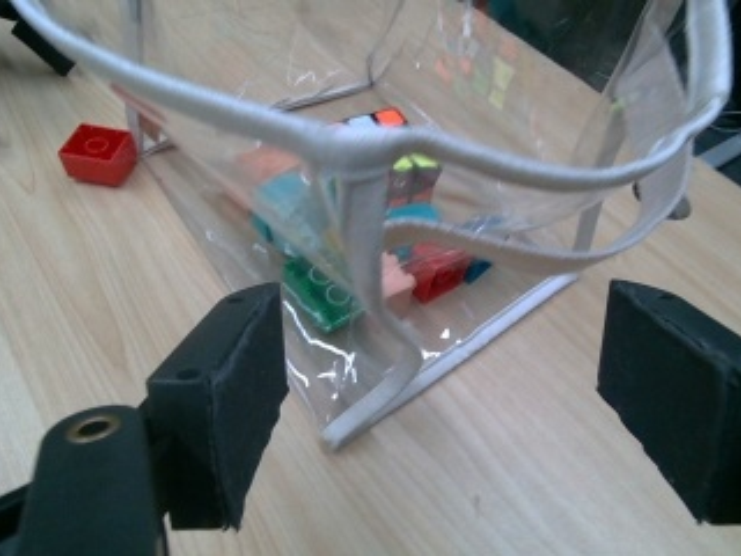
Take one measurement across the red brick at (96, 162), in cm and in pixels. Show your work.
Physical size ≈ 3.9 cm
Opposite edges: (93, 184), (102, 126)
Size in pixels = sqrt((102 - 93)^2 + (184 - 126)^2) = 59 px
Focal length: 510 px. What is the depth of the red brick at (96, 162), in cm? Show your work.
Depth = focal length * physical size / size in pixels = 510 * 3.9 / 59 = 33.7 cm
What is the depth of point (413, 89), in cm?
43.2
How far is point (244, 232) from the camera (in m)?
0.31
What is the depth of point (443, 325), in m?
0.30
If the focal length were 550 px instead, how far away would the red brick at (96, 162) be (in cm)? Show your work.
Depth = focal length * physical size / size in pixels = 550 * 3.9 / 59 = 36.4 cm
